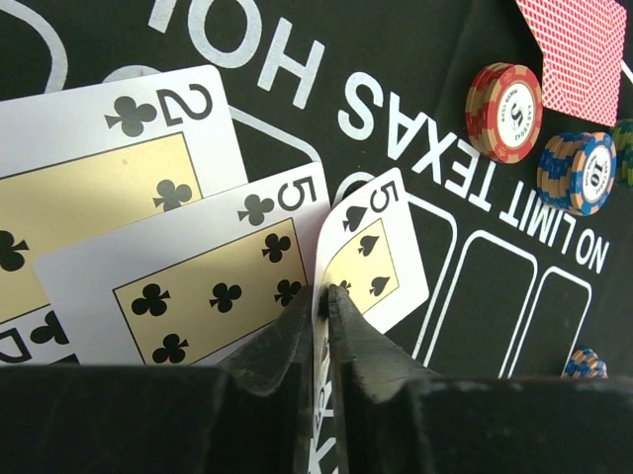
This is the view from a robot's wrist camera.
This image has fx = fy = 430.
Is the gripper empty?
No, it's pinching a playing card.
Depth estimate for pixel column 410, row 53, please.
roughly 6.2 in
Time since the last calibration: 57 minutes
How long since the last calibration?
57 minutes
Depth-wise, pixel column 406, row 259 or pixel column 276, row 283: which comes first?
pixel column 276, row 283
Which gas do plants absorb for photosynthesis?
Carbon dioxide
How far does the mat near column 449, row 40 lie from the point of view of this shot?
roughly 6.6 in
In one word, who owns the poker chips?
Unknown
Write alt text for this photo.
A gripper above a dark poker mat with playing cards and stacks of chips.
